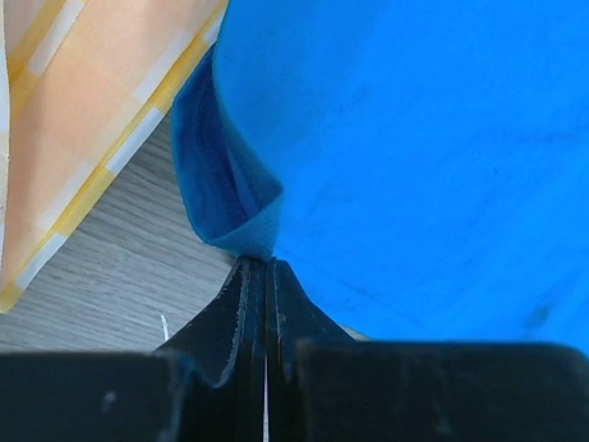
(1) How far away from the viewer does point column 54, row 229 sit, in inches?
Solution: 6.3 inches.
(2) What's the range from the camera to point column 395, row 148, in inches?
Solution: 8.1 inches.
(3) Guess how far point column 489, row 354 is from the lens. Measure in inches.
Solution: 1.4 inches.
(4) What's the camera's distance to point column 331, row 368, in inches?
Solution: 1.3 inches.
(5) What is the distance between the camera and point column 506, row 32, in inches?
Solution: 7.9 inches.
